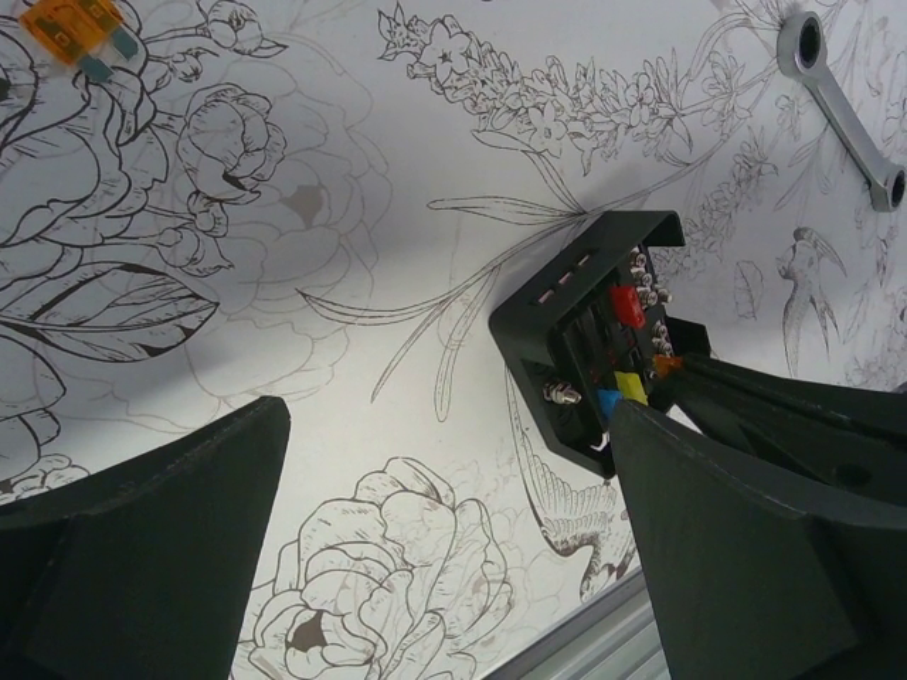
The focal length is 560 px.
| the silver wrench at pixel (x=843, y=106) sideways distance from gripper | 26.3 cm to the right |
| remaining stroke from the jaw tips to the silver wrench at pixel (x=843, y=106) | 26.8 cm |
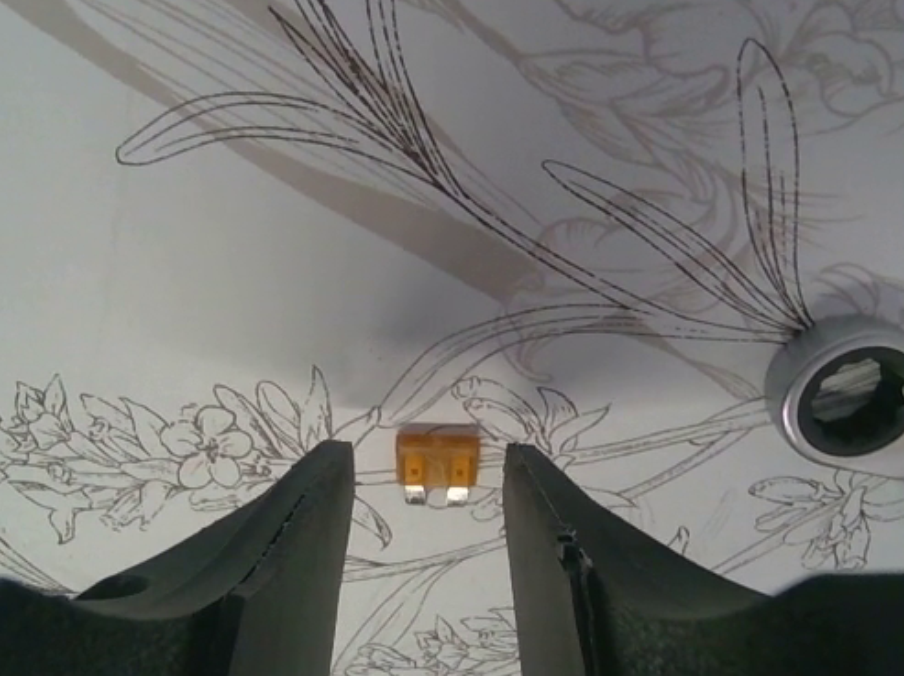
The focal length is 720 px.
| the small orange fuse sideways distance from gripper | 0.5 cm to the right |
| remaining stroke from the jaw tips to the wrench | 1.5 cm |
